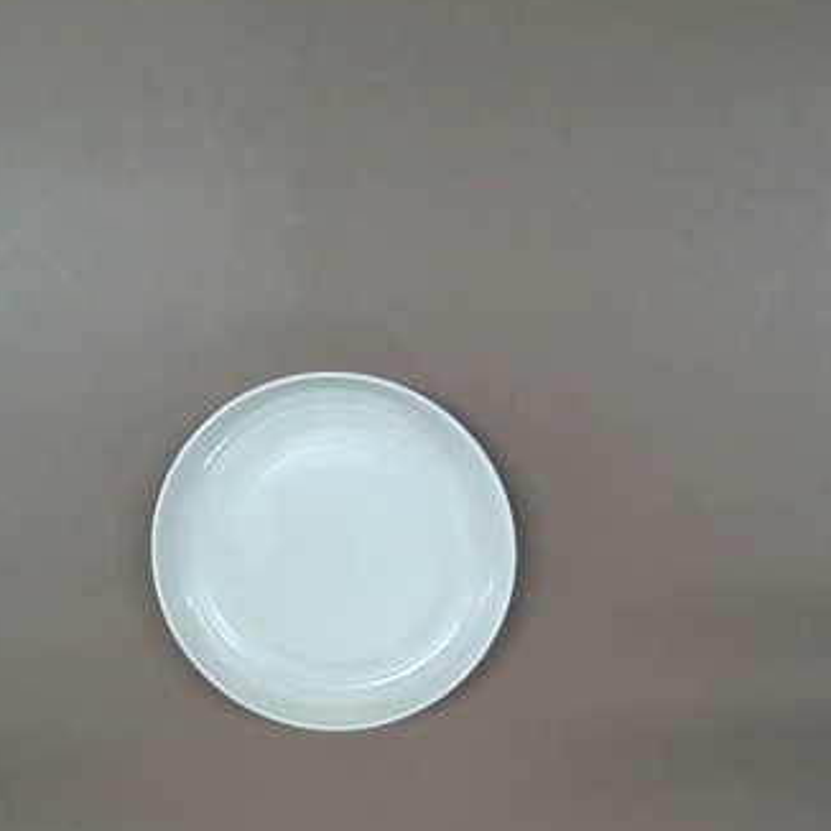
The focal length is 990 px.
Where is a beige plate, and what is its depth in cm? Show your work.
Pixel: (332, 549)
Endpoints: (151, 551), (516, 551)
Apparent size = 516 − 151 = 365 px
Physical size ≈ 19.8 cm
Distance from the camera = focal length × physical size / apparent size = 990 × 19.8 / 365 = 53.7 cm
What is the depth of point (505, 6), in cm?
50.8
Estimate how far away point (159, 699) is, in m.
0.579
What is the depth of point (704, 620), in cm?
56.6
